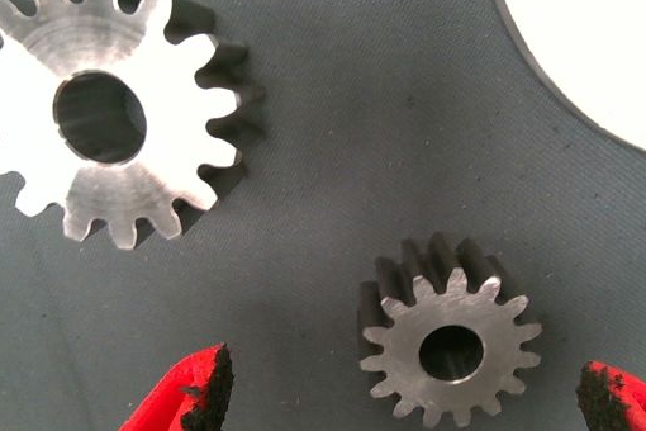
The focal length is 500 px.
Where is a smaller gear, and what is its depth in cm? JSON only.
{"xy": [452, 349], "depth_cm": 12.5}
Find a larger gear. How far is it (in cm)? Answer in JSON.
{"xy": [99, 117], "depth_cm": 9.6}
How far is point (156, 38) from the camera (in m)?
0.084
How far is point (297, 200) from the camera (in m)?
0.126
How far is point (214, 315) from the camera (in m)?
0.138
